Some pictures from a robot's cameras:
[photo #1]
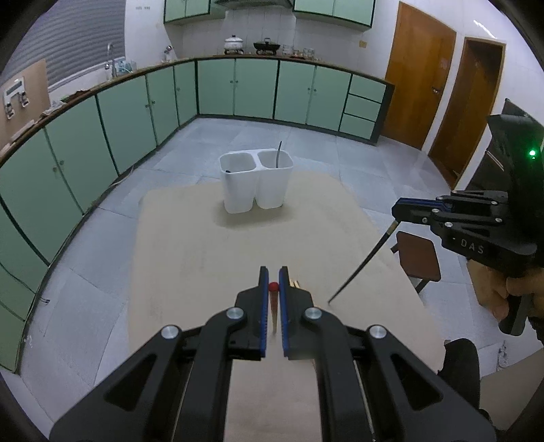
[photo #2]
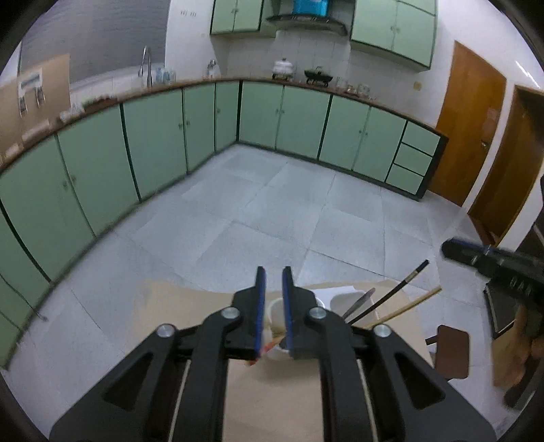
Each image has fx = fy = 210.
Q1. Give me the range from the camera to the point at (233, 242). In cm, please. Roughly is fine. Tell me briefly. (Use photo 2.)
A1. The camera is 117 cm from the point at (233, 242).

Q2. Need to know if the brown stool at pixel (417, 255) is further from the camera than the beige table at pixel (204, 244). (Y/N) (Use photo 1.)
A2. Y

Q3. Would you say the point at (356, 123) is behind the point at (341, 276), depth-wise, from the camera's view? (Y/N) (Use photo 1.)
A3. Y

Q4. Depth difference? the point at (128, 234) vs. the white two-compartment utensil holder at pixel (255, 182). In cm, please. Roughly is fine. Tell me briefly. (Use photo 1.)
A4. by 58 cm

